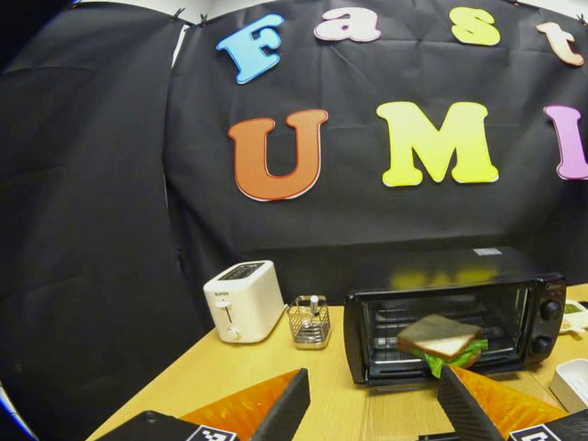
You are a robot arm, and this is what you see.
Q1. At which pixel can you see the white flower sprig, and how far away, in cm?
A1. Not in this picture.

Q2. Locate the white toaster with one point.
A2. (243, 300)

Q3. At which pixel can you see a black electric oven, and how far away, in cm?
A3. (514, 280), 29.7 cm

Q4. What's the z-distance of the empty white tray from the camera, in cm? Number only.
A4. 15.9

